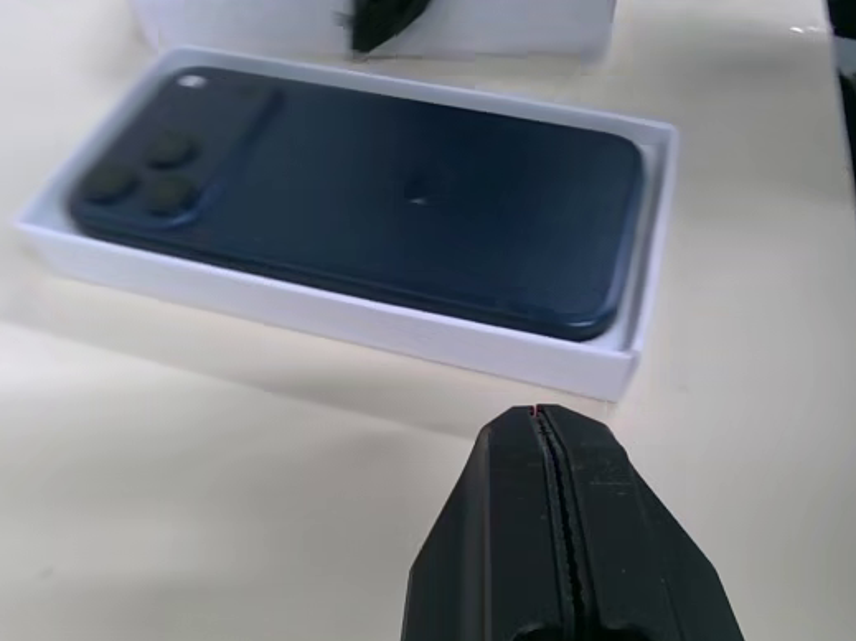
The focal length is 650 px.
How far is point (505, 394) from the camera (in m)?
0.17
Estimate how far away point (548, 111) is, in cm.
19.7
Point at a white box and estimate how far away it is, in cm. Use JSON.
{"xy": [597, 366], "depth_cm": 15.4}
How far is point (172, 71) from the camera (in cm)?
20.6
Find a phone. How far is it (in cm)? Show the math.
Location: (444, 172)
Edges: (114, 142), (633, 245)
Span in pixels = √((633 - 114)² + (245 - 142)²) = 529 px
True span ≈ 14.9 cm
Depth = focal length × true span / span in pixels = 650 × 14.9 / 529 = 18.3 cm
